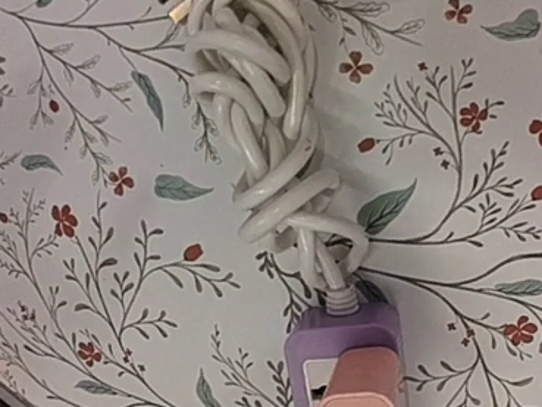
Along the camera's viewing axis, the purple power strip at <340, 337> is 8 in out.
When the surface at <423, 259> and the surface at <285, 84> are compared by distance to the camera, the closer is the surface at <285, 84>.
Measured from the camera, the surface at <153, 116> is 10 in away.
The actual distance between the surface at <423, 259> and the surface at <307, 401> is close to 3 in.
Comparing how far the surface at <37, 260> and the surface at <492, 281> are from the camera, the nearer is the surface at <492, 281>.
